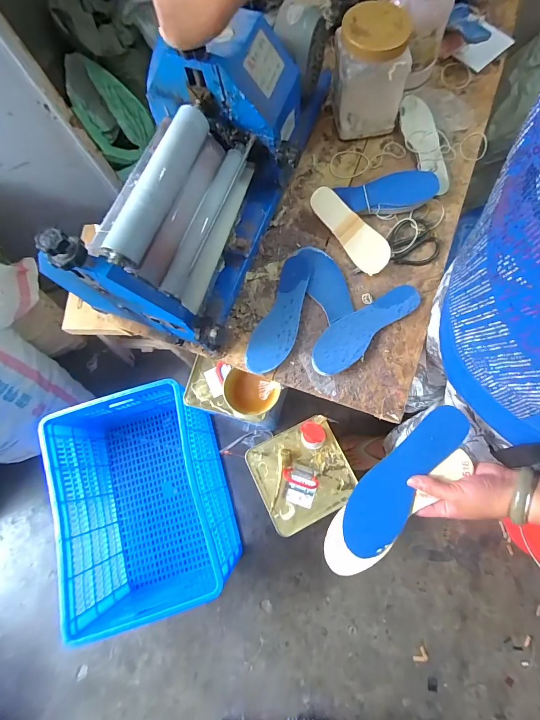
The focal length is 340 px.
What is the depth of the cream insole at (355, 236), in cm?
65.5
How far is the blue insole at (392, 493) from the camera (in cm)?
46.7
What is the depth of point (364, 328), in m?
0.610
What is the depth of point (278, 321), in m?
0.626
